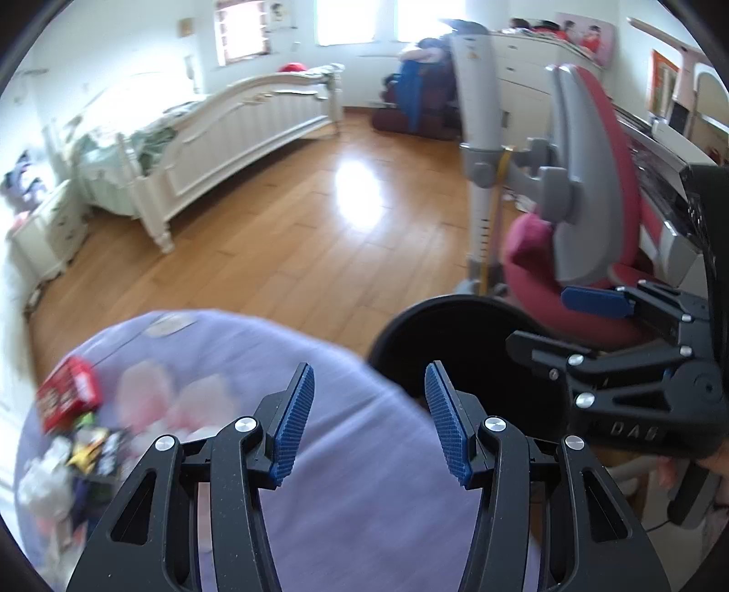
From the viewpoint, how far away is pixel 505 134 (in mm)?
1663

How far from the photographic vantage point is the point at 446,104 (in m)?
2.025

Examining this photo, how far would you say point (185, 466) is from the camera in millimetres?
61

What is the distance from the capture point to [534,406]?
345mm

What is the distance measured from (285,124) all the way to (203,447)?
2.151 metres

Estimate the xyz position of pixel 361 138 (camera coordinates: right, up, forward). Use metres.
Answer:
(-0.035, 1.436, 2.144)

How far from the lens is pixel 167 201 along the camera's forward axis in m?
1.104

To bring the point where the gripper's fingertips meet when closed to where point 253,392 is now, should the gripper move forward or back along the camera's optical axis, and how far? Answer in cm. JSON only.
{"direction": "forward", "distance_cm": 4.8}

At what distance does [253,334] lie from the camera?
20.9cm

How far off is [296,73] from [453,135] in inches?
56.66

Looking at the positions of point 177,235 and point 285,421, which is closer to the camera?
point 285,421

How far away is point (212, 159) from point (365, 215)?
952 mm

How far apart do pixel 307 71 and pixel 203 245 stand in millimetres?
1628

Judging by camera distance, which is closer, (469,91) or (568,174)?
(568,174)

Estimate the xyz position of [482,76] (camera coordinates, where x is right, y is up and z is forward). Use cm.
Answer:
(20.4, 39.8, 33.9)

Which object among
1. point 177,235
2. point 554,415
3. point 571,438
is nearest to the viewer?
point 571,438

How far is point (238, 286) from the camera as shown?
102.2 cm

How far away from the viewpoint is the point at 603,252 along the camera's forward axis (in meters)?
0.301

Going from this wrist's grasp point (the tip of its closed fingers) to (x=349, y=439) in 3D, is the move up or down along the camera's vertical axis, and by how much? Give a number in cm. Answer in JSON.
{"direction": "down", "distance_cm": 4.9}

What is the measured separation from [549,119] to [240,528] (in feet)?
7.594

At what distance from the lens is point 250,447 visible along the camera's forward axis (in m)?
0.070

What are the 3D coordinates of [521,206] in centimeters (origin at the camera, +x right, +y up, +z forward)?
(92.2, 57.4, 141.1)

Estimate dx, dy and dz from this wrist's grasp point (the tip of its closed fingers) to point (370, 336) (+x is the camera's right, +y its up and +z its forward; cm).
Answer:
(1.5, -6.5, 73.6)

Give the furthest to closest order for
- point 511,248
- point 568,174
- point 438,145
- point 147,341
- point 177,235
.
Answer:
1. point 438,145
2. point 177,235
3. point 511,248
4. point 568,174
5. point 147,341

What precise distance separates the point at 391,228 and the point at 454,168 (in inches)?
36.13

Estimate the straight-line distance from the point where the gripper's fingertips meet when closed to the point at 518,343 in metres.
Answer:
0.087
